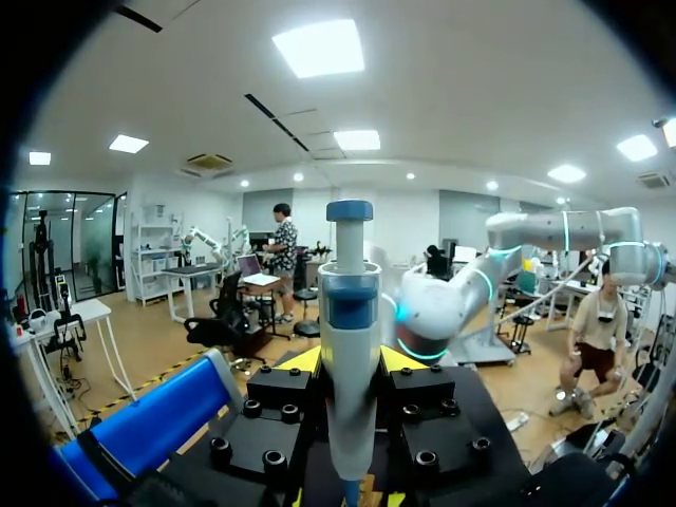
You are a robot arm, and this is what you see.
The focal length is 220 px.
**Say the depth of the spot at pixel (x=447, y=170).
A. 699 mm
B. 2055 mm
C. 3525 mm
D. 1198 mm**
C

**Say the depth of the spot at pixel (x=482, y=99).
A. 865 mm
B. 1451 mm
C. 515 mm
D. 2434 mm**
B

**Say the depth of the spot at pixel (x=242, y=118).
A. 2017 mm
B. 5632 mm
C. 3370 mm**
A

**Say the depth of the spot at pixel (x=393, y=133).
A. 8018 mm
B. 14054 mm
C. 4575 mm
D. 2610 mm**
D

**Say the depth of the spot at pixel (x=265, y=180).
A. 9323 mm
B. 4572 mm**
B

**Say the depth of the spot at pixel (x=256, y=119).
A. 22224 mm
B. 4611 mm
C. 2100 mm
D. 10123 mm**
C

